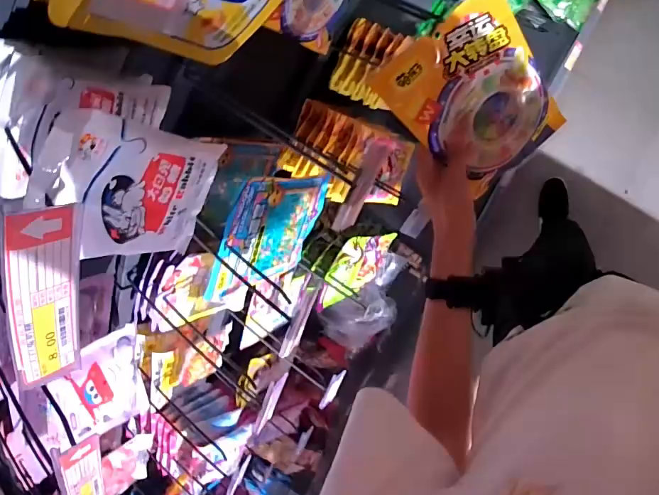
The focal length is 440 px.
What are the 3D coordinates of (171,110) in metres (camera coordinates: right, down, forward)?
(-0.249, -0.191, 0.607)

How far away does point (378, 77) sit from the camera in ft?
1.411

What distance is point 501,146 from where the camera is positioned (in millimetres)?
526

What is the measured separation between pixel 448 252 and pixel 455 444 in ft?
0.713

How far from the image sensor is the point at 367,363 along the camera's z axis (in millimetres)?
1506

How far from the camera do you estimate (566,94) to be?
112.7 centimetres

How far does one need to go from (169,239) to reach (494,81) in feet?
1.268

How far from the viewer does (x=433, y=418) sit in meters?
0.429

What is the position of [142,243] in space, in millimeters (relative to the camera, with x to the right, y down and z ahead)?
(-164, 0, 353)

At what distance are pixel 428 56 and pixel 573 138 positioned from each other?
3.317ft

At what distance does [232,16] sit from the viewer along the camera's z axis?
369mm

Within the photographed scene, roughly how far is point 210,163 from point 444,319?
0.295m

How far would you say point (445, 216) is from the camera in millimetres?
492

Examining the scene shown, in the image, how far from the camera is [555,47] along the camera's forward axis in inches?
40.54

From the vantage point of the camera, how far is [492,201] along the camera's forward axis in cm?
122.8

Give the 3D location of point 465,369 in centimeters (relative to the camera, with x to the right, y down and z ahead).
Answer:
(14.8, 14.1, 46.7)
